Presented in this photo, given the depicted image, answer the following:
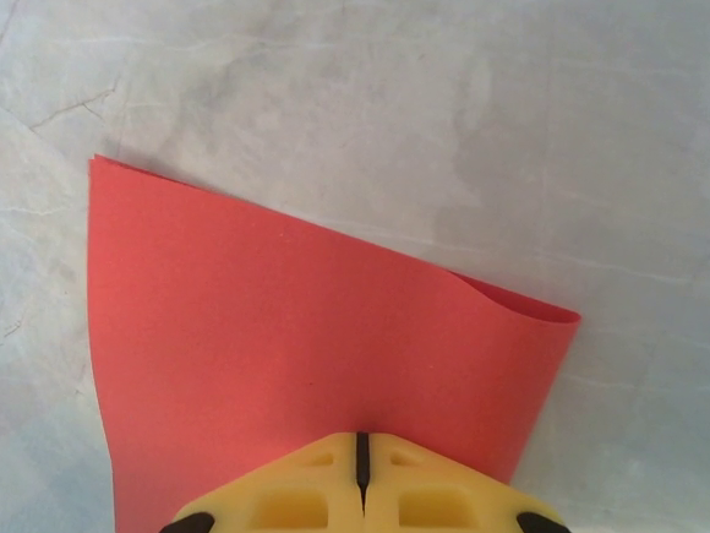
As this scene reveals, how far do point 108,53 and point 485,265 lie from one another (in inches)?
3.01

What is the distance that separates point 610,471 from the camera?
0.249 feet

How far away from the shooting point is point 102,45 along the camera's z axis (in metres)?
0.09

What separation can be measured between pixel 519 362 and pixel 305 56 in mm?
57

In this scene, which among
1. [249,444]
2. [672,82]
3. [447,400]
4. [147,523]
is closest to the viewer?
[672,82]

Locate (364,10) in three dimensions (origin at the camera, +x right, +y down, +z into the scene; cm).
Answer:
(0.1, -3.6, 6.8)

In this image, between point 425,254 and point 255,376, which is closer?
point 425,254

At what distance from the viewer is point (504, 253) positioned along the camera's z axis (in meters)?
0.07

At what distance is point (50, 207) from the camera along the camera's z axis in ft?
0.35

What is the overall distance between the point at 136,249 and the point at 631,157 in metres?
0.09

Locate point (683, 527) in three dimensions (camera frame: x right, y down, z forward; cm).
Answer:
(5.2, 4.1, 7.4)

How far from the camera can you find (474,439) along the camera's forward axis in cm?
8.1

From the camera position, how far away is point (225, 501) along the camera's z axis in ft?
0.21

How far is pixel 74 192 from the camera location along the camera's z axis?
0.10 m

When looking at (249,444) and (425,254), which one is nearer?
(425,254)

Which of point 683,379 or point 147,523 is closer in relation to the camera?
point 683,379

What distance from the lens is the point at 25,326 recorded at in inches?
4.98

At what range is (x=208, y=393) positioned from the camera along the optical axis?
10.5 cm

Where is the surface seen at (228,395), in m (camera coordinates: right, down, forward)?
(-0.027, 0.028, 0.103)

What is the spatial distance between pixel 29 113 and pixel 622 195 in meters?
0.11

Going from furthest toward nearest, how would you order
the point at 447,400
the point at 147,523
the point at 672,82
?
the point at 147,523 → the point at 447,400 → the point at 672,82

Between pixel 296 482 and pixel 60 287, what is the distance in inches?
3.21

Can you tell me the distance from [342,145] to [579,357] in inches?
1.92
